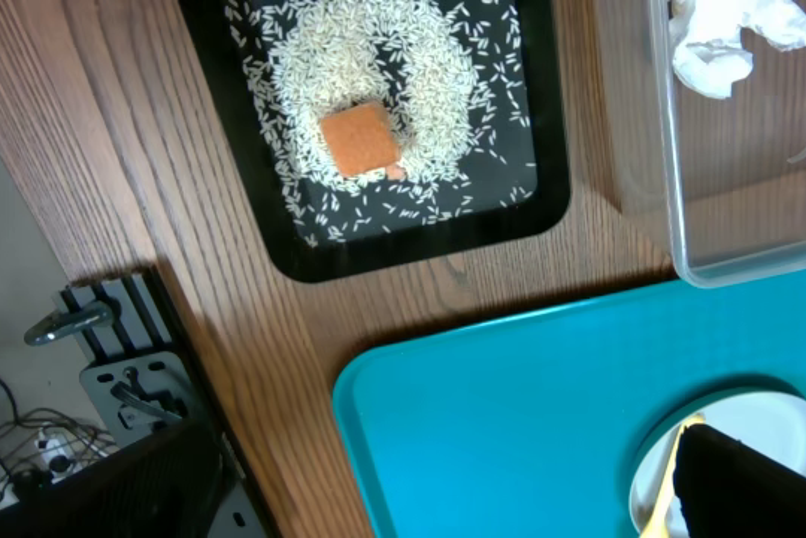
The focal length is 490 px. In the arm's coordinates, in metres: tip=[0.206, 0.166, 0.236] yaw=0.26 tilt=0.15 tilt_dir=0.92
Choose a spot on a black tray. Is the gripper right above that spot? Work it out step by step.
Black tray: at (329, 262)
Going straight down, the gripper lands at: (404, 191)
Offset right in the image ~ -0.051 m
Offset up in the image ~ -0.047 m
Image right, in the arm's axes = (cos(yaw), sin(yaw)) = (cos(0.26), sin(0.26)) = (0.966, 0.257)
Image up, in the arm's axes = (-sin(yaw), cos(yaw)) = (-0.257, 0.966)
Move = offset right * image right + offset up * image up = -0.051 * (0.966, 0.257) + (-0.047) * (-0.257, 0.966) = (-0.037, -0.059) m
Target = tip + move = (0.206, 0.166) + (-0.037, -0.059) = (0.169, 0.107) m
Length of the move = sqrt((-0.037)**2 + (-0.059)**2) = 0.070 m
Lined up (within 0.02 m)? 0.070 >= 0.02, so no
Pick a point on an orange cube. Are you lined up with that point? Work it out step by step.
Orange cube: at (364, 150)
Going straight down, the gripper lands at: (404, 191)
Offset right in the image ~ -0.023 m
Offset up in the image ~ 0.029 m
Image right, in the arm's axes = (cos(yaw), sin(yaw)) = (cos(0.26), sin(0.26)) = (0.966, 0.257)
Image up, in the arm's axes = (-sin(yaw), cos(yaw)) = (-0.257, 0.966)
Move = offset right * image right + offset up * image up = -0.023 * (0.966, 0.257) + 0.029 * (-0.257, 0.966) = (-0.030, 0.022) m
Target = tip + move = (0.206, 0.166) + (-0.030, 0.022) = (0.176, 0.188) m
Length of the move = sqrt((-0.030)**2 + 0.022**2) = 0.037 m
Lined up (within 0.02 m)? 0.037 >= 0.02, so no
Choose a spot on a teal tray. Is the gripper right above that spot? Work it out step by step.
Teal tray: at (500, 411)
Going straight down, the gripper lands at: (404, 191)
Offset right in the image ~ 0.075 m
Offset up in the image ~ -0.181 m
Image right, in the arm's axes = (cos(yaw), sin(yaw)) = (cos(0.26), sin(0.26)) = (0.966, 0.257)
Image up, in the arm's axes = (-sin(yaw), cos(yaw)) = (-0.257, 0.966)
Move = offset right * image right + offset up * image up = 0.075 * (0.966, 0.257) + (-0.181) * (-0.257, 0.966) = (0.119, -0.156) m
Target = tip + move = (0.206, 0.166) + (0.119, -0.156) = (0.325, 0.010) m
Length of the move = sqrt(0.119**2 + (-0.156)**2) = 0.196 m
Lined up (within 0.02 m)? 0.196 >= 0.02, so no
